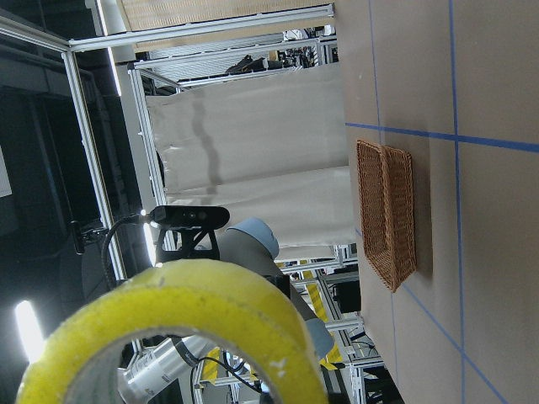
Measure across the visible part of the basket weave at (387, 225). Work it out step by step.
True size ≈ 32.2 cm
Opposite edges: (383, 146), (392, 291)
Size in pixels = √((392 - 383)² + (291 - 146)²) = 145 px
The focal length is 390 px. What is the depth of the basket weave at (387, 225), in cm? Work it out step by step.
Distance = focal length × true size / size in pixels = 390 × 32.2 / 145 = 86.6 cm
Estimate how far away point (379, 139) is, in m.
1.031
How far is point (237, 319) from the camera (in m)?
0.110
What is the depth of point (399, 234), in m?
0.849
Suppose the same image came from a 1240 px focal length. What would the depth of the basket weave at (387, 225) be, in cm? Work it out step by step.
Distance = focal length × true size / size in pixels = 1240 × 32.2 / 145 = 275.4 cm
